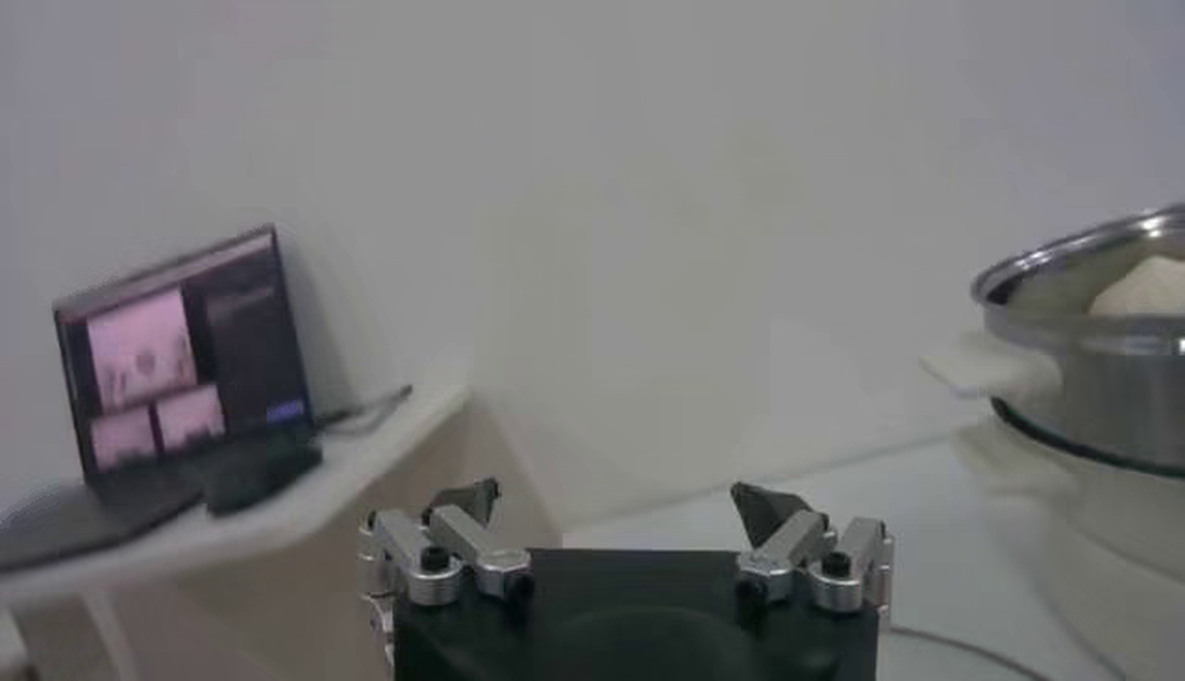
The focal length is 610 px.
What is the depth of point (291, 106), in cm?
72.8
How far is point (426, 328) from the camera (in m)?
0.745
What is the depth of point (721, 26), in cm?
62.5
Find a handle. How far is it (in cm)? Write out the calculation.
Pixel: (982, 365)
Edge pixels: (921, 360), (1057, 369)
Apparent size = √((1057 - 921)² + (369 - 360)²) = 136 px
Actual size ≈ 7.0 cm
Distance from the camera = focal length · actual size / apparent size = 610 · 7.0 / 136 = 31.4 cm
